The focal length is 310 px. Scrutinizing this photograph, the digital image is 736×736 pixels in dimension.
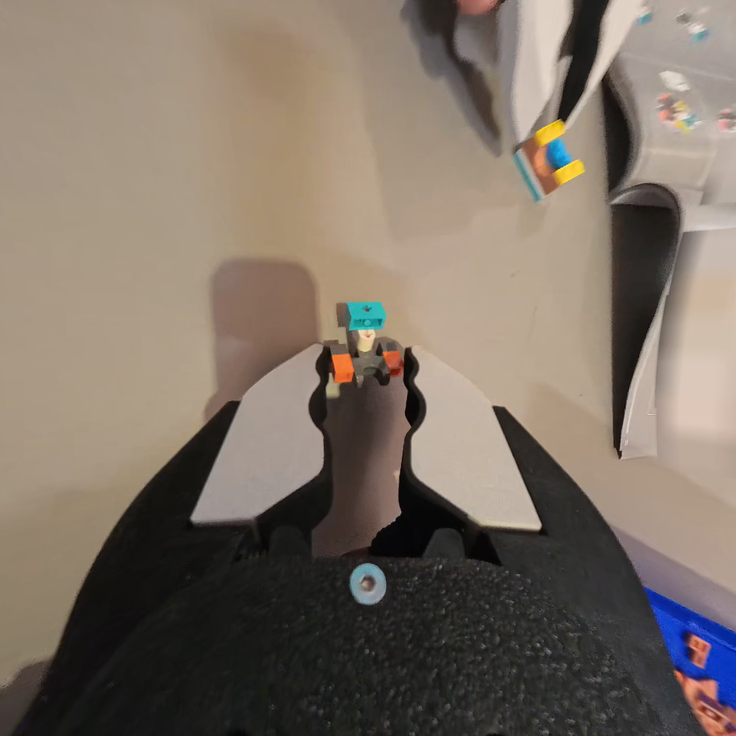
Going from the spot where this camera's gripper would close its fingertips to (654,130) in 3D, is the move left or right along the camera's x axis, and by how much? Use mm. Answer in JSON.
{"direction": "right", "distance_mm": 172}

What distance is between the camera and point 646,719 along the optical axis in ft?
0.126

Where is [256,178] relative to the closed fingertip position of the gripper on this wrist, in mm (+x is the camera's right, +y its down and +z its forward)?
(-55, -86, 8)

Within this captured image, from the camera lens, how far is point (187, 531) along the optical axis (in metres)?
0.060

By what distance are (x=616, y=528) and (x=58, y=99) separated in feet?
1.217

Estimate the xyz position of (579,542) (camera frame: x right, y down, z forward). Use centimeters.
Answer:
(4.1, 3.4, 6.0)

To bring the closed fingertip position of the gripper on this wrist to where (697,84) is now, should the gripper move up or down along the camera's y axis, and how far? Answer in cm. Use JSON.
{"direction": "up", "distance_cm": 18.1}

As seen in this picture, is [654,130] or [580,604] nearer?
[580,604]

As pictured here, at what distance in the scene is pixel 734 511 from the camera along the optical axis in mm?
222

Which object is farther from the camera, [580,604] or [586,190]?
[586,190]

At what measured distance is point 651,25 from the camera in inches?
8.25

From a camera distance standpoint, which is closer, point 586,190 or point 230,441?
point 230,441

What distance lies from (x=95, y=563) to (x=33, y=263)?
0.470 feet

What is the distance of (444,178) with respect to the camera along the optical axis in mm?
177

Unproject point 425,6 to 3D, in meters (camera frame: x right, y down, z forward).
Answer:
(0.033, -0.206, 0.176)

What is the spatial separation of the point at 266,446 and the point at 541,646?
0.211 feet

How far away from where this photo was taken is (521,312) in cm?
18.7

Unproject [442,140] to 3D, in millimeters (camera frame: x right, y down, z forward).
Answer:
(43, -130, 177)

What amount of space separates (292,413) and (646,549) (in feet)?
0.840

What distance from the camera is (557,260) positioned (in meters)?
0.194

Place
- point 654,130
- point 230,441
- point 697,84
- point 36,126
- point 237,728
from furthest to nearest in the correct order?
point 697,84, point 654,130, point 36,126, point 230,441, point 237,728

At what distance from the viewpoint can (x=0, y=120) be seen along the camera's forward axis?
0.423 feet

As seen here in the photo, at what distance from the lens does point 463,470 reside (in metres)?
0.074

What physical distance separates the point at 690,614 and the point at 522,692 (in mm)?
120

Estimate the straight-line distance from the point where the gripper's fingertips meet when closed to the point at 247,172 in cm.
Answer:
10.6

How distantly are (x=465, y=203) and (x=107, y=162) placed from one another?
17.9 cm

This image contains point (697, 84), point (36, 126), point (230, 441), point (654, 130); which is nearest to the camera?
point (230, 441)
